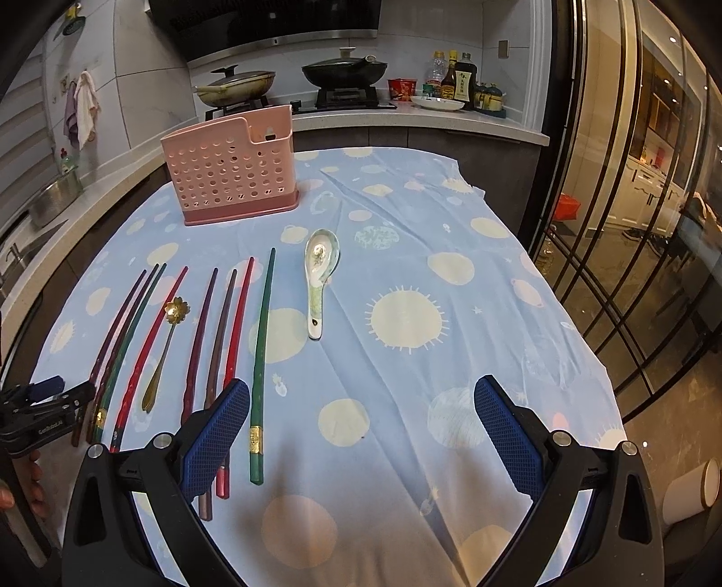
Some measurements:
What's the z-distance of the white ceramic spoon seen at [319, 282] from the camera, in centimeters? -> Close to 26.1cm.
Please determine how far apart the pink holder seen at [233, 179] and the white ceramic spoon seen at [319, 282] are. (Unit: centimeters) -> I get 20.7cm.
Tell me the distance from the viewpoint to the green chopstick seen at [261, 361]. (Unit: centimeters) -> It's about 20.3cm away.
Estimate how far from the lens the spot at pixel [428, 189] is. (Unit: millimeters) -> Maybe 415mm.
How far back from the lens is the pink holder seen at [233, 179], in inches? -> Estimated at 12.6in.
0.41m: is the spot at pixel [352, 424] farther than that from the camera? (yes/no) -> no
